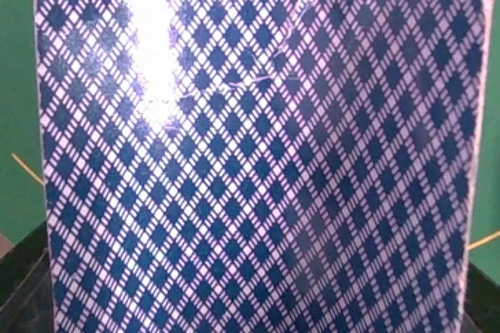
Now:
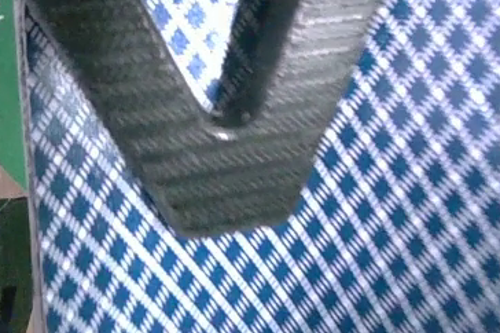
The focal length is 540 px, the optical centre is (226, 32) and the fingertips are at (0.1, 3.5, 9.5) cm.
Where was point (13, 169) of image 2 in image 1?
[9, 232]
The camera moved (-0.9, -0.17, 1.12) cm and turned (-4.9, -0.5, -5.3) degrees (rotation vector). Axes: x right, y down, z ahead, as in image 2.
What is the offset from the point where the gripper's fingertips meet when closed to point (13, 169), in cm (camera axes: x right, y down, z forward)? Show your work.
Same point in image 1: (9, 232)
Lens distortion: small
With the camera's turn undone = (9, 232) rotated by (4.9, 0.5, 5.3) degrees = (5, 161)
Disparity in x = 5 - 13 = -8 px, too small to triangulate
Depth by eye ≈ 28.6 cm
Right of the camera = (x - centre x) × depth / focal length = (13 - 226) × 28.6 / 540 = -11.3 cm
Down from the camera = (y - centre y) × depth / focal length = (169 - 32) × 28.6 / 540 = 7.3 cm
From the fingertips = (right, down, depth) - fingertips = (-11.3, 7.3, 28.6) - (0.1, 3.5, 9.5) = (-11.4, 3.8, 19.1) cm
Between the fingers? no
